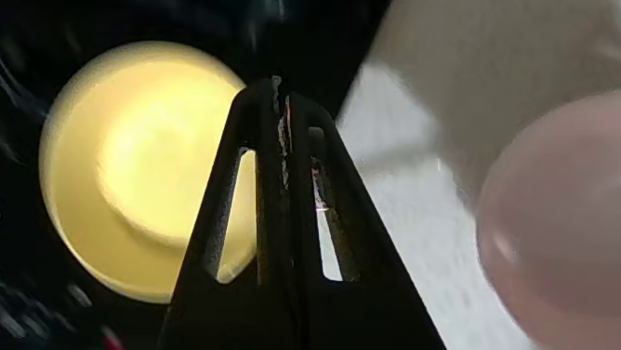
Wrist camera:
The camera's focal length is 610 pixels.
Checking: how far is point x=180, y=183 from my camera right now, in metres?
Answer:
About 0.338 metres from the camera.
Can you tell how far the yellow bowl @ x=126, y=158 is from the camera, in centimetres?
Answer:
33.3 centimetres or so.
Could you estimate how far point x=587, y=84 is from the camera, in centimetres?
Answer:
Looks like 33.3 centimetres.
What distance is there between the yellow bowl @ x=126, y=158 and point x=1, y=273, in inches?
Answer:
Approximately 4.4 inches.
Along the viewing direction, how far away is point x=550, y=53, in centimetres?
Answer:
Somewhere near 33.5 centimetres.
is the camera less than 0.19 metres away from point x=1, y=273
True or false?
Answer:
False.
